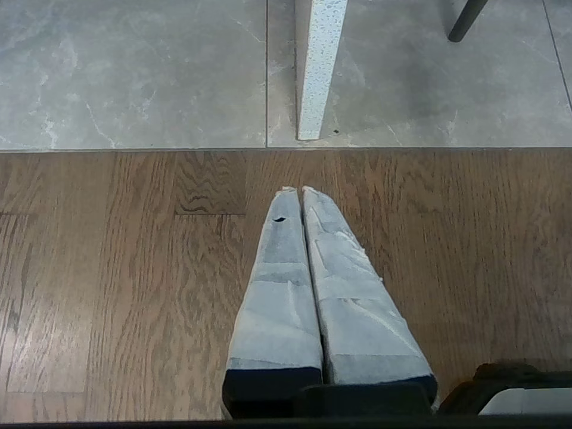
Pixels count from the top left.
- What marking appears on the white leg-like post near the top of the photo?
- Small speckles
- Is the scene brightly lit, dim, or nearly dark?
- Fairly dim
- Which one is less deep in the scene, the surface at <210, 289> or the surface at <213, 105>? Tell me briefly.
- The surface at <210, 289>, by the look of it.
- Answer this for the image: the surface at <170, 390> closer to the camera than the surface at <543, 207>? (yes/no)
- yes
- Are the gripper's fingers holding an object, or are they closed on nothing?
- Closed on nothing
- For this image, determine the depth of the wood-plank floor near <63, 286>. I need it in cm. Tell me briefly.
- Its depth is about 66.5 cm.
- depth of the surface at <28, 258>
I need it in cm. Tell me briefly.
- I'd estimate 67.9 cm.
